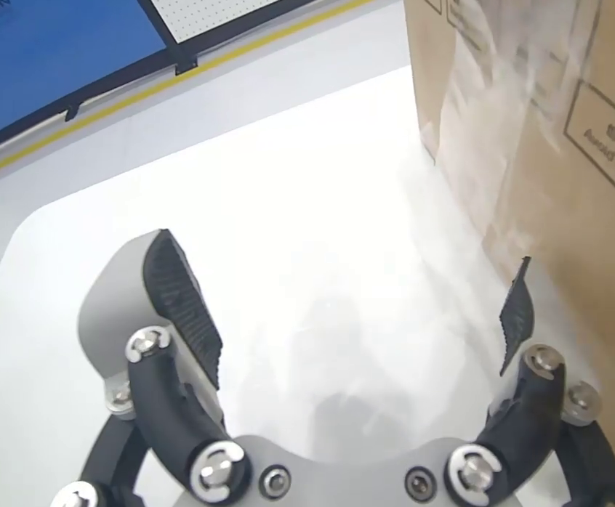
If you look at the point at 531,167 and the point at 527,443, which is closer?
the point at 527,443

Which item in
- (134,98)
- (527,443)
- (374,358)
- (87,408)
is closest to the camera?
(527,443)

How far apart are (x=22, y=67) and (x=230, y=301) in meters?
2.324

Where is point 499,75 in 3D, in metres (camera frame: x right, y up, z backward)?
(0.062, 0.058, -0.103)

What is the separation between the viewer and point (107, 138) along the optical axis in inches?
70.33

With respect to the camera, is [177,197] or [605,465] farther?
[177,197]

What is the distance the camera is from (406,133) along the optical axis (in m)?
0.248

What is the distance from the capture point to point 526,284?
0.104 metres

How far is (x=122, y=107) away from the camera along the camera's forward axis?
1928mm

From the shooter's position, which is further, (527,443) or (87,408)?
(87,408)

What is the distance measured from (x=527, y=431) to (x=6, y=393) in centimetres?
31.6

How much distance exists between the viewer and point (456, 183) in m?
0.188

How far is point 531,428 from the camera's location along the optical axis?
0.066 m

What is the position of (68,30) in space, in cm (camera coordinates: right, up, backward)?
(-118.8, 110.0, -172.3)

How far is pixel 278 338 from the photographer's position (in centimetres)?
19.7

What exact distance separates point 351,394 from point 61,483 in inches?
6.68

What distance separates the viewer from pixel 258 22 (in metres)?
1.918

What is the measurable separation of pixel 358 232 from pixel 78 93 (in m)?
2.337

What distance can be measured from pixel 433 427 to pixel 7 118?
2.618 m

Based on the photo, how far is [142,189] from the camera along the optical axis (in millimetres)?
324

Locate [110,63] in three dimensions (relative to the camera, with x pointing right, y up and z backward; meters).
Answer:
(-1.061, 1.022, -1.891)

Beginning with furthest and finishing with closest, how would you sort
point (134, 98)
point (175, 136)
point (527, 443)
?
point (134, 98) > point (175, 136) > point (527, 443)

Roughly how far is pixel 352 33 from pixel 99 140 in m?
1.376
